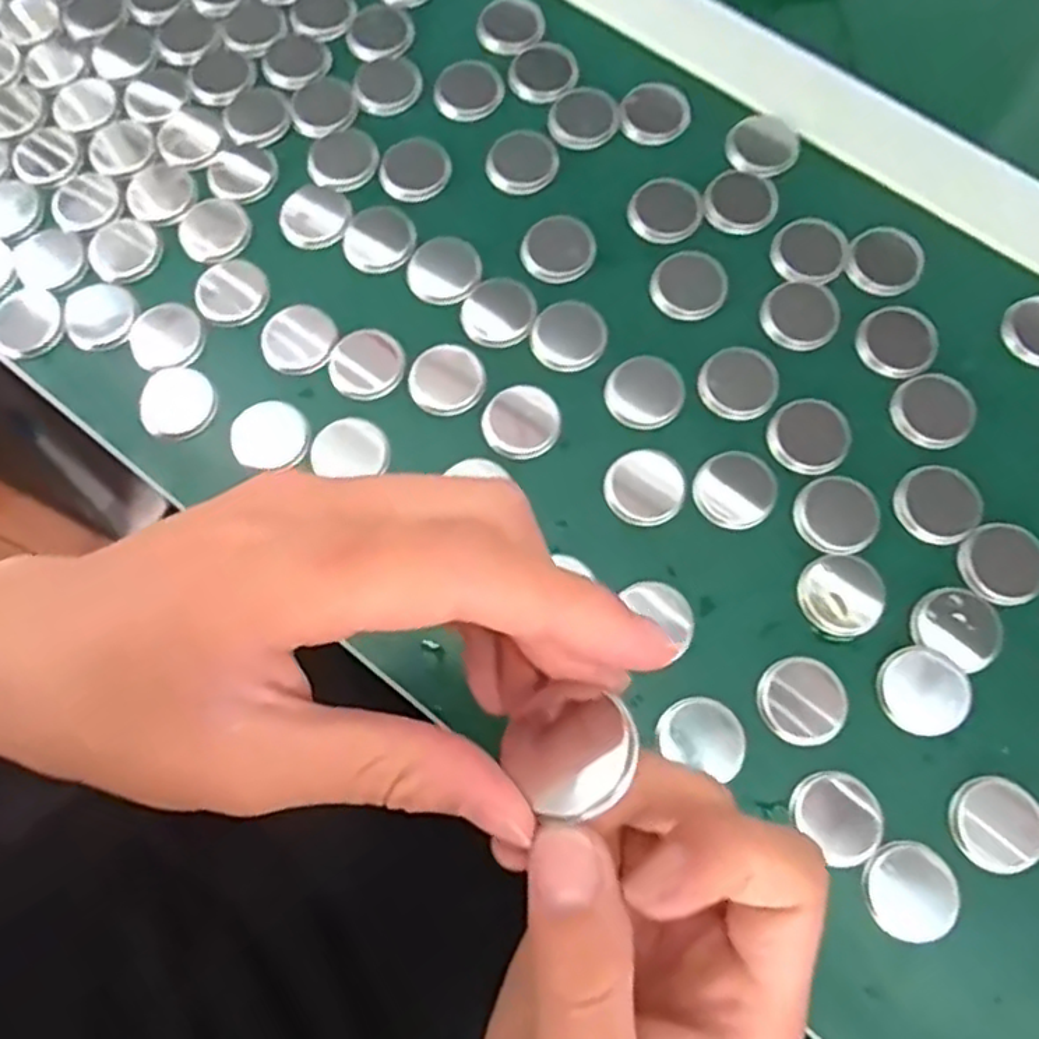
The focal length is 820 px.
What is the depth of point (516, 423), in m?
0.327
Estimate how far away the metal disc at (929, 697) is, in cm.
29.2
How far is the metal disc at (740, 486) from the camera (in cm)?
31.8
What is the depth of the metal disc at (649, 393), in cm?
33.1
